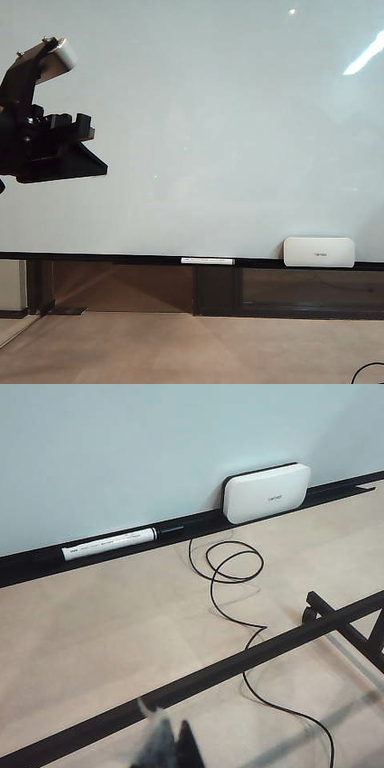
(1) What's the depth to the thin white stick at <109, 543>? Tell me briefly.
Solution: About 0.471 m.
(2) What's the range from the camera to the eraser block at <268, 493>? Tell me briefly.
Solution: It's about 0.525 m away.
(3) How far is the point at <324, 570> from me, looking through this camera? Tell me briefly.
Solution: Roughly 1.565 m from the viewpoint.
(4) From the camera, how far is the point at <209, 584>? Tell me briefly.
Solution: Maybe 1.483 m.
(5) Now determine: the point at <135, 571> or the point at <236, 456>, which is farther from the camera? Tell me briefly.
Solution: Probably the point at <135, 571>.
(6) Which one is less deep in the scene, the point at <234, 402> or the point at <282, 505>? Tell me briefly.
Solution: The point at <234, 402> sits closer.
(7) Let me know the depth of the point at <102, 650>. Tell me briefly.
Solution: Somewhere near 1.235 m.
